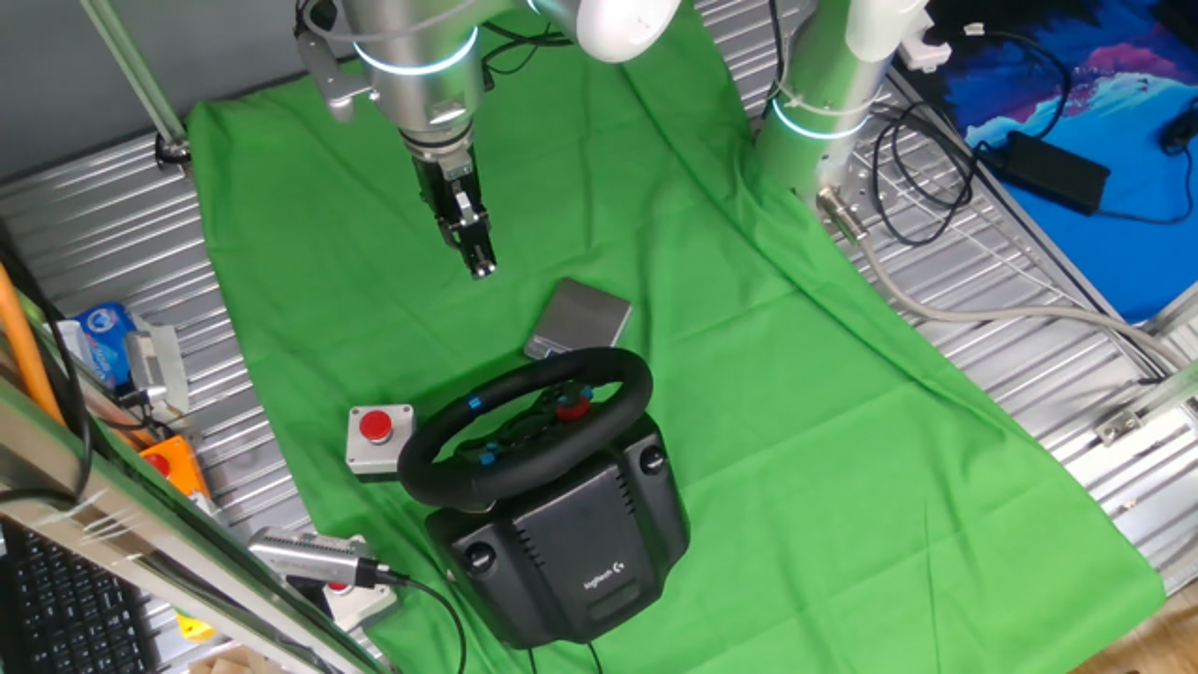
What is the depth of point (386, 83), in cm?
69.6
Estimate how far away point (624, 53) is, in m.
0.648
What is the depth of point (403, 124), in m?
0.733
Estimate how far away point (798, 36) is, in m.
1.004
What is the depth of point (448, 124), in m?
0.737
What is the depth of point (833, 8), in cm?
91.6
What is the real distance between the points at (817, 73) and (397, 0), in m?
0.553
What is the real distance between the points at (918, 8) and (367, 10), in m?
0.600
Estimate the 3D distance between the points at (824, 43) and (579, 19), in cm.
44.3
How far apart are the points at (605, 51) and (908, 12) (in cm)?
44.7
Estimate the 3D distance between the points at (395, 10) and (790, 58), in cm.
55.6
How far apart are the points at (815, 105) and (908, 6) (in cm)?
15.9
